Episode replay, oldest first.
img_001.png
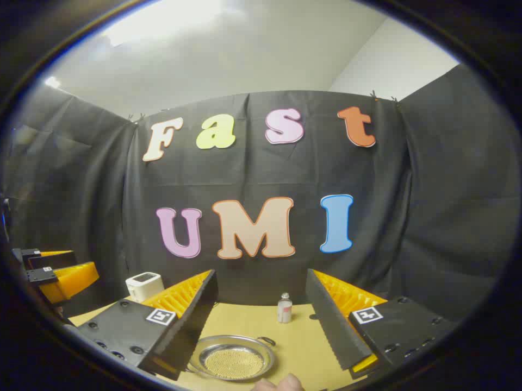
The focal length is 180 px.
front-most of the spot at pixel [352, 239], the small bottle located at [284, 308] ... the small bottle located at [284, 308]
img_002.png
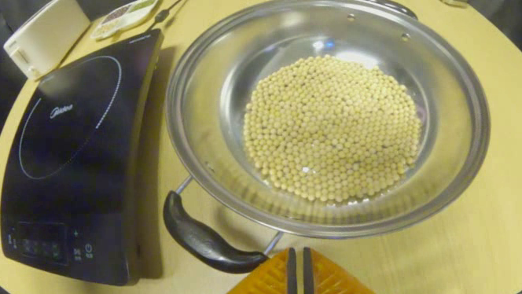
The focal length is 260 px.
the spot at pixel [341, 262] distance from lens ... 17.8 centimeters
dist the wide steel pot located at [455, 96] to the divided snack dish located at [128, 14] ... 62.2 centimeters
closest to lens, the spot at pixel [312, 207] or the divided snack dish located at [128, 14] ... the spot at pixel [312, 207]
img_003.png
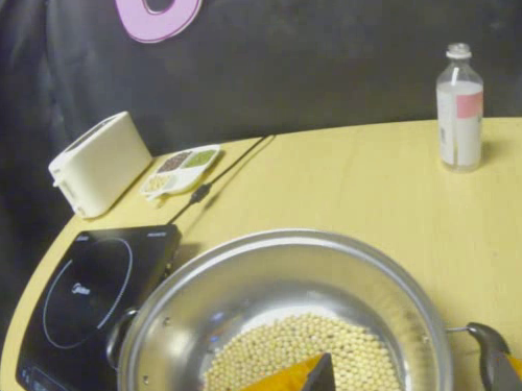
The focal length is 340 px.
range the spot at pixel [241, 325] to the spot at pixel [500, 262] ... 28.0 centimeters
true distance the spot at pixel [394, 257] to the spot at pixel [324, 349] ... 13.5 centimeters
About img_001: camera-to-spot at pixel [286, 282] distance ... 76.0 centimeters
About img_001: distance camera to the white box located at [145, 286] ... 60.5 centimeters
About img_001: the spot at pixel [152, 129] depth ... 95.7 centimeters
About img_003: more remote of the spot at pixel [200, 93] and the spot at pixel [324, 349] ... the spot at pixel [200, 93]
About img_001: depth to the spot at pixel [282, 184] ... 82.1 centimeters
